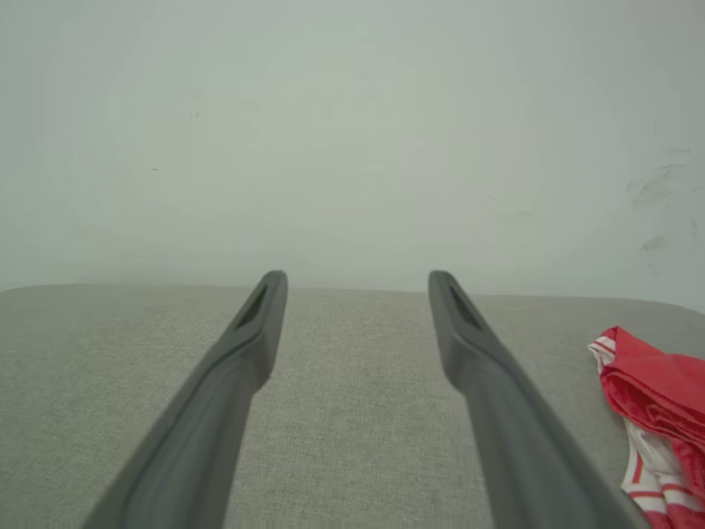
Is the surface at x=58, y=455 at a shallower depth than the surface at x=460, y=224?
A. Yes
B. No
A
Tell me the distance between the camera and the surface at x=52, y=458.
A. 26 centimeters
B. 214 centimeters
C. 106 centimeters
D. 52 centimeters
A
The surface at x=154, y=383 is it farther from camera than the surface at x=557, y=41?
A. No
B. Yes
A
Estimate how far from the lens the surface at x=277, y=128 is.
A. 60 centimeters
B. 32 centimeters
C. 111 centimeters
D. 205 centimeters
A
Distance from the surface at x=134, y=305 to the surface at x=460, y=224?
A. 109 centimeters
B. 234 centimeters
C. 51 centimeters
C
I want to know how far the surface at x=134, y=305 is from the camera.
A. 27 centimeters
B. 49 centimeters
B
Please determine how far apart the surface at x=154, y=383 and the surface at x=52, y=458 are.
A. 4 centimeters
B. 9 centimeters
B
